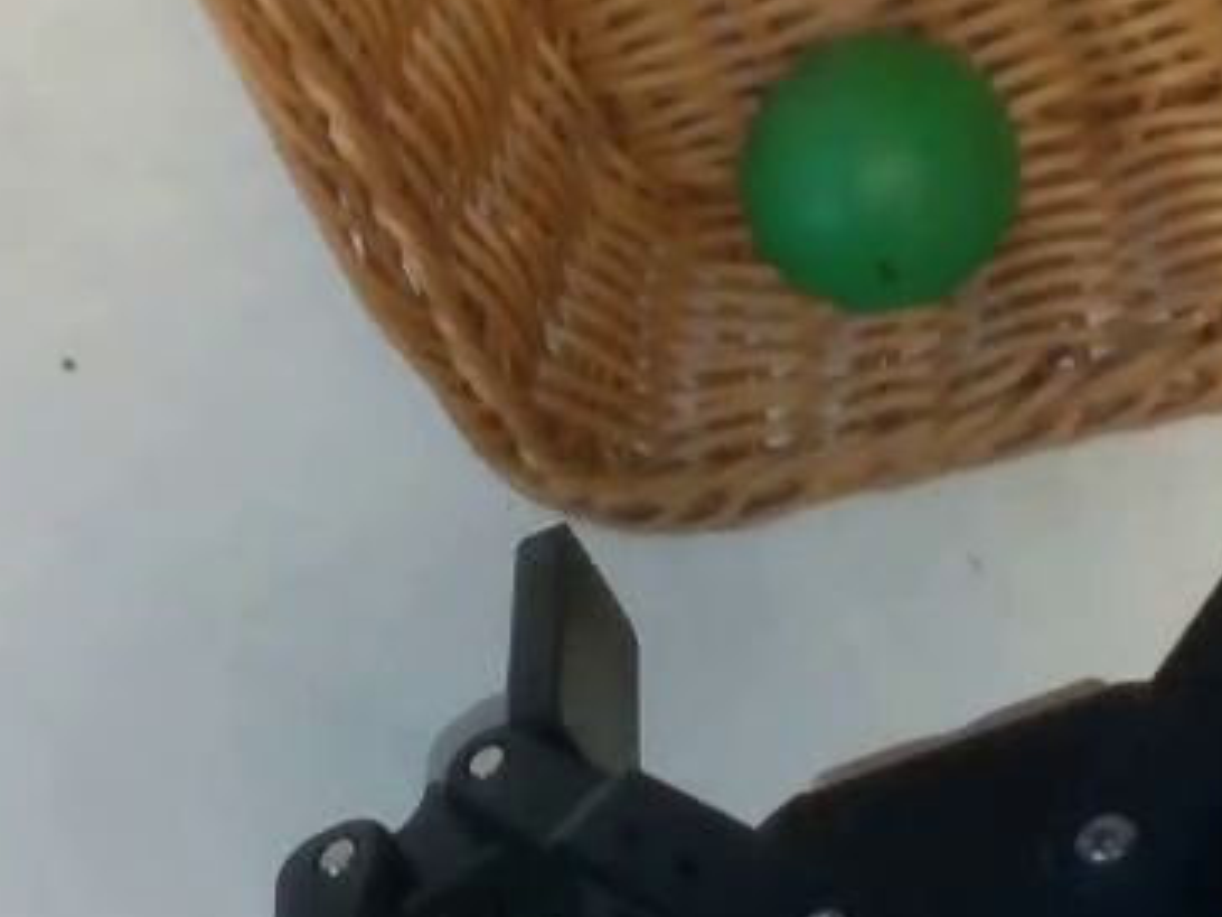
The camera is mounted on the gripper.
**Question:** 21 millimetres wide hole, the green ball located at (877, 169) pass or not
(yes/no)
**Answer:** No

